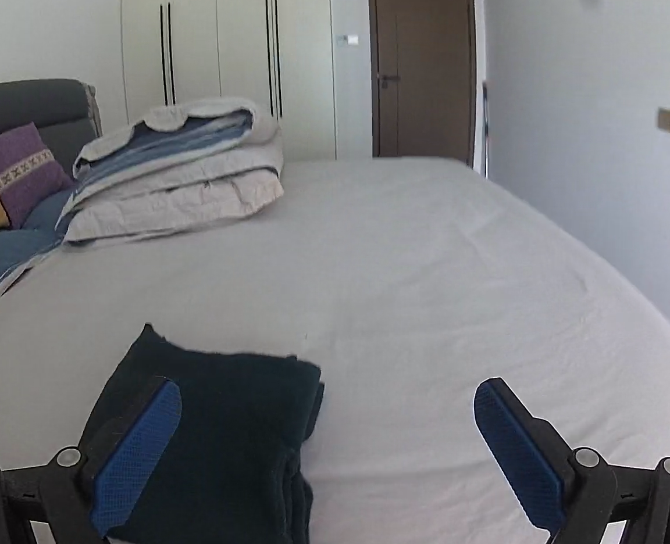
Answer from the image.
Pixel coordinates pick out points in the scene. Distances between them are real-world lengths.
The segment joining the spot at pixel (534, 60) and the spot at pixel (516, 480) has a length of 2.5 m.
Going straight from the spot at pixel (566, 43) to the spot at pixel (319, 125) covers 1.7 m.
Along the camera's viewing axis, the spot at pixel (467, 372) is 0.4 m out.
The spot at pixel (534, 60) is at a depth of 1.7 m.
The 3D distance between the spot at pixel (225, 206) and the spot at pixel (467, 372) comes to 0.7 m.
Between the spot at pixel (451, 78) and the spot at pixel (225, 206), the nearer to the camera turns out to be the spot at pixel (225, 206).
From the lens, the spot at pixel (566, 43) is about 1.4 m away.
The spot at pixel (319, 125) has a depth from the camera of 2.3 m.
